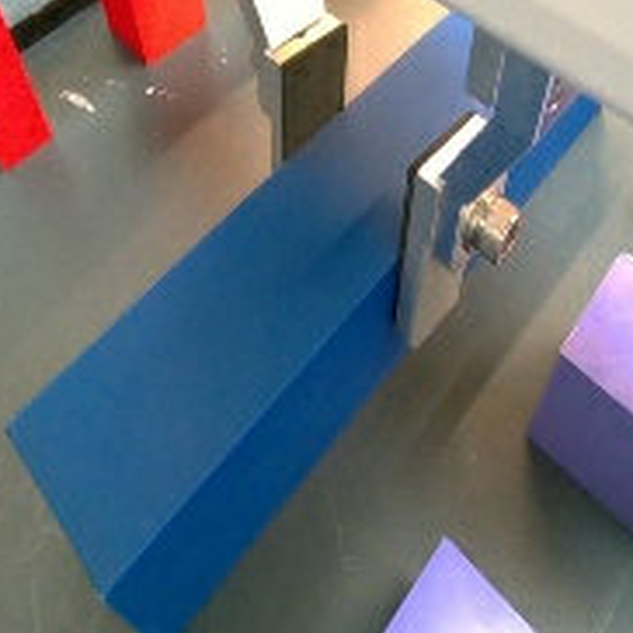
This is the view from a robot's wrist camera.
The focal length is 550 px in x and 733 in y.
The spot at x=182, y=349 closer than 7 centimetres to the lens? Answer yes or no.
No.
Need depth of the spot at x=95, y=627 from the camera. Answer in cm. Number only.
12.7
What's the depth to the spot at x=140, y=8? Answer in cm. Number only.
21.2
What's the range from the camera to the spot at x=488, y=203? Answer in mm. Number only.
123
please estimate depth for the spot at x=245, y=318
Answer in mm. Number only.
136
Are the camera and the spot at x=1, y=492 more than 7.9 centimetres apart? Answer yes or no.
Yes.
